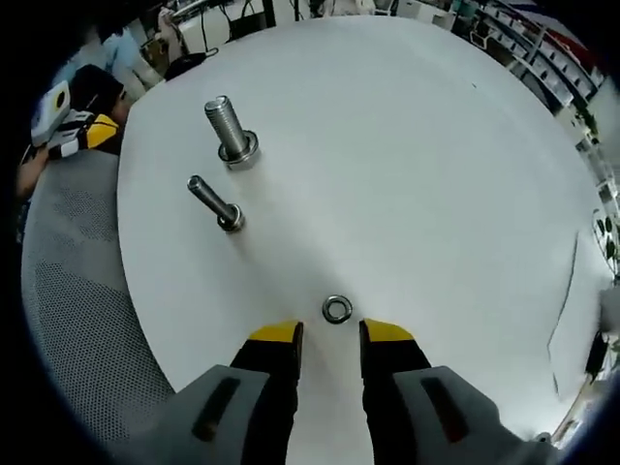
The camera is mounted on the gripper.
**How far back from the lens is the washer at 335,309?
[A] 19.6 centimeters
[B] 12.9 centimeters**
B

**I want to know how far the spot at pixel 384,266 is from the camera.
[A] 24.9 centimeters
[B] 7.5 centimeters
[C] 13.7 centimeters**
C

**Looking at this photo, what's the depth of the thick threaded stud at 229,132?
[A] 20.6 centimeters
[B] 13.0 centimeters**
B

